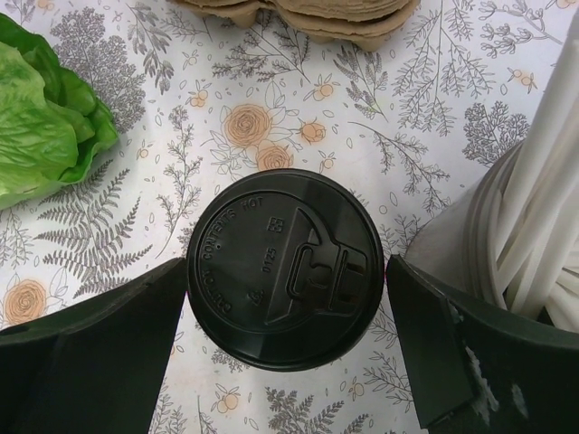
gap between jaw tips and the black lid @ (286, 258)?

Around 0.4cm

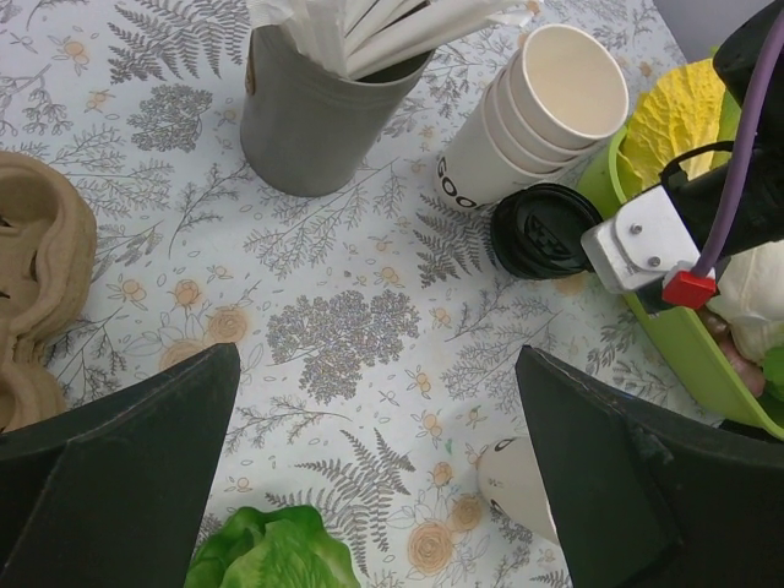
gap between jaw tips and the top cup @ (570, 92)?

Around 29.4cm

